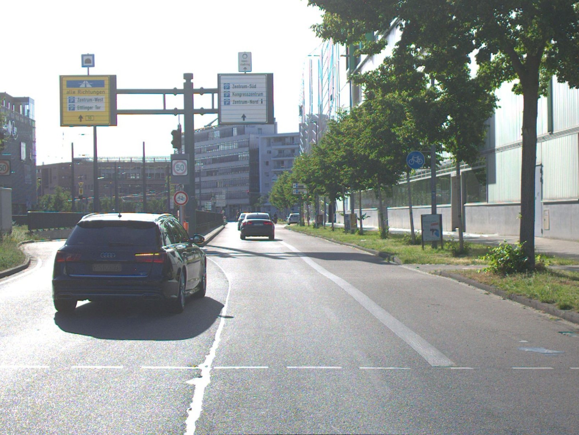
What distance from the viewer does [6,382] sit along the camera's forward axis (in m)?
11.2

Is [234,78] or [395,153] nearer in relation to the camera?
[395,153]

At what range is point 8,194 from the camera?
48652mm

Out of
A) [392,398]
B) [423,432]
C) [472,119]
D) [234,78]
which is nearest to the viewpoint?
[423,432]

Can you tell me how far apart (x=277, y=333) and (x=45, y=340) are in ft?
9.61

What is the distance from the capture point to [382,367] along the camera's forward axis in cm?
1252

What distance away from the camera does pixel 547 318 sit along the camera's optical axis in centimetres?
1807

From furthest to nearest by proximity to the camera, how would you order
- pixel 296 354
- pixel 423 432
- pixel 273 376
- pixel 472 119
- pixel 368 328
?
pixel 472 119 → pixel 368 328 → pixel 296 354 → pixel 273 376 → pixel 423 432

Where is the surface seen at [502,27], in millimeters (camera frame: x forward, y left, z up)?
(21432, -3682, 3274)

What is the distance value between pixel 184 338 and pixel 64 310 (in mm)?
2838

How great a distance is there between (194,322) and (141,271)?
4.36 feet

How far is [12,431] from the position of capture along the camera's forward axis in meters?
8.81

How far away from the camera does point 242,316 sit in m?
18.1

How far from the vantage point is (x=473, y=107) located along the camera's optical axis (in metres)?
34.0

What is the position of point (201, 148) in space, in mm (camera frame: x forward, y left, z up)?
(50308, 3576, 2773)

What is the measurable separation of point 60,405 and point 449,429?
3.16 metres

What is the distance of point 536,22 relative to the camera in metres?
21.5

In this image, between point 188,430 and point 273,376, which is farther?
point 273,376

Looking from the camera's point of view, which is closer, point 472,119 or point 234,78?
point 472,119

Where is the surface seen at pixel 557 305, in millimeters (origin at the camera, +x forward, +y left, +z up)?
(18892, -4088, -1338)

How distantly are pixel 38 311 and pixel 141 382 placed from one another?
7.85m

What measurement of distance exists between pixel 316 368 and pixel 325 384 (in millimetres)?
1096

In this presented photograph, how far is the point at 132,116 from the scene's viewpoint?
57052 millimetres
